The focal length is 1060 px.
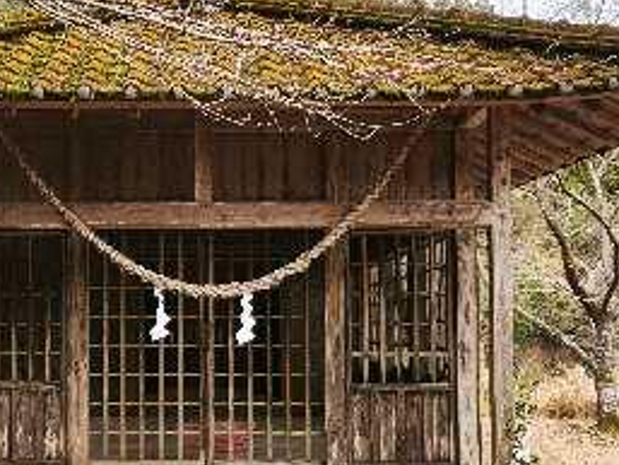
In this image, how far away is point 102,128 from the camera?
8126 mm

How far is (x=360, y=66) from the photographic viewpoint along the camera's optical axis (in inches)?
274

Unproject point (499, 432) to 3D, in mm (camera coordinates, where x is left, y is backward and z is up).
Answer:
(-1381, -8028, -1479)

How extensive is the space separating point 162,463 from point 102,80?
3.28 metres

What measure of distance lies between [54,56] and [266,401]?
3.33 metres

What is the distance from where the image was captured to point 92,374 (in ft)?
29.3

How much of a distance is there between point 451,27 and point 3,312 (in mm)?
4323

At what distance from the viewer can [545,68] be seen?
781 centimetres

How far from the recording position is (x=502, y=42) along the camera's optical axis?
8712 mm

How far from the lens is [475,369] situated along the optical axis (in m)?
8.65

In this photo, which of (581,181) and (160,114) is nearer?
(160,114)

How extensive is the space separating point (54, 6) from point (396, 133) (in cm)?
415

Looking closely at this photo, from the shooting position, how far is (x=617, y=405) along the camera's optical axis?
1799 centimetres

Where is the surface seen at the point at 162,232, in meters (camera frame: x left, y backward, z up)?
(1.24, -8.88, 0.00)

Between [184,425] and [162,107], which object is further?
[184,425]

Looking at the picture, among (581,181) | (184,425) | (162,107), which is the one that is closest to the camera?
(162,107)

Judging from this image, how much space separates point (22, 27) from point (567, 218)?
1559 centimetres

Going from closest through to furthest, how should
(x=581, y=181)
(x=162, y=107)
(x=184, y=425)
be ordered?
(x=162, y=107)
(x=184, y=425)
(x=581, y=181)

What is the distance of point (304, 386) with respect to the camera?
8.88m

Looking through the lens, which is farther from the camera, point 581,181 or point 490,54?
point 581,181

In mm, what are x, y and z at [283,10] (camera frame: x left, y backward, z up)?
(259, -9762, 2005)

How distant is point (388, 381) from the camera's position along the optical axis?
886cm

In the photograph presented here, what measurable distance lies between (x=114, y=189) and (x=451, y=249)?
2.75 meters
